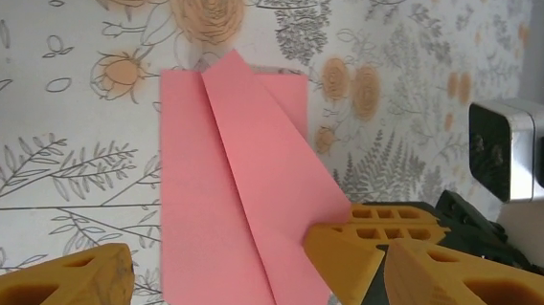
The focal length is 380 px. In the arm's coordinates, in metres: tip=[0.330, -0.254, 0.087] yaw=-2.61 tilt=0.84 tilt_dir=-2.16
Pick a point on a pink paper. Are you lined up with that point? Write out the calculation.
Pink paper: at (287, 190)
Where the gripper would land if lowered straight down: (119, 195)
Error right in the image ≈ 0.076 m
Error up in the image ≈ -0.010 m
Image right, in the arm's axes = (cos(yaw), sin(yaw)) = (cos(-2.61), sin(-2.61)) = (-0.862, -0.507)
Image up, in the arm's axes = (-sin(yaw), cos(yaw)) = (0.507, -0.862)
Move = error right × image right + error up × image up = 0.076 × (-0.862, -0.507) + (-0.010) × (0.507, -0.862) = (-0.071, -0.030) m
Target = tip + move = (0.330, -0.254) + (-0.071, -0.030) = (0.259, -0.284) m
Length of the move = √((-0.071)² + (-0.030)²) = 0.077 m
Lined up (within 0.02 m)? 0.077 ≥ 0.02, so no
